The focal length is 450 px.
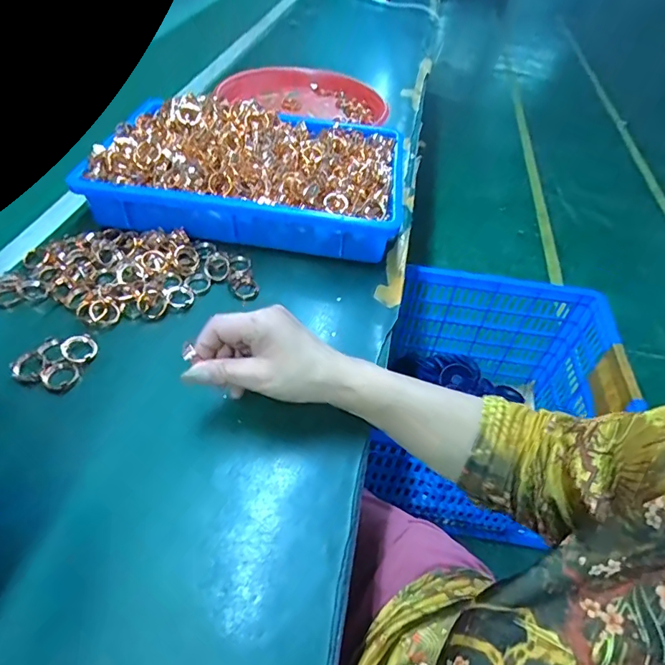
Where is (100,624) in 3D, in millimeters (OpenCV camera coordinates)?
(-163, 206, 315)

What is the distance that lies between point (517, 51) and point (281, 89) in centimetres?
197.6

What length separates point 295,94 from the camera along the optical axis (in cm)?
78.9

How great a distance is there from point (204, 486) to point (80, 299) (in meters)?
0.222

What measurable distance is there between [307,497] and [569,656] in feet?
0.634

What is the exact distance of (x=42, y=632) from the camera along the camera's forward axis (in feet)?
0.995

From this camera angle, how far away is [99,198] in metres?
0.487

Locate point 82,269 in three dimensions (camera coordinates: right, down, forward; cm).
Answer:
(-25.8, -6.5, 46.1)

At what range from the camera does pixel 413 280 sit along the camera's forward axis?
39.01 inches

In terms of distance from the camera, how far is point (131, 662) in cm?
30.2

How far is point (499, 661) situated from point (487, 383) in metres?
1.120

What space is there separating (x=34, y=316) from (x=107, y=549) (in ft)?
0.814

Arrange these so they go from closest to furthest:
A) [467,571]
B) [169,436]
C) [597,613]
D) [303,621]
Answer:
[597,613] < [303,621] < [169,436] < [467,571]

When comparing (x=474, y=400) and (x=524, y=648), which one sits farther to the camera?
(x=474, y=400)

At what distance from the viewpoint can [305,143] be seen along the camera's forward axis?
0.575 metres

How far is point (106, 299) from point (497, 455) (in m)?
0.386

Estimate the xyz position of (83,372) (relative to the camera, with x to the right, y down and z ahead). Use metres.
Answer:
(-0.224, 0.036, 0.402)

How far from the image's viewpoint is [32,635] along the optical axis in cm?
30.1

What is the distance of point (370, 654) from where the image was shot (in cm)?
39.1

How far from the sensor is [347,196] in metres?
0.502

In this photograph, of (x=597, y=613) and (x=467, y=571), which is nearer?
(x=597, y=613)

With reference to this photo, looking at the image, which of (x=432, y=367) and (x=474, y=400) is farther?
(x=432, y=367)

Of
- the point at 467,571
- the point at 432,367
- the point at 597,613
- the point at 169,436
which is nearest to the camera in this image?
the point at 597,613
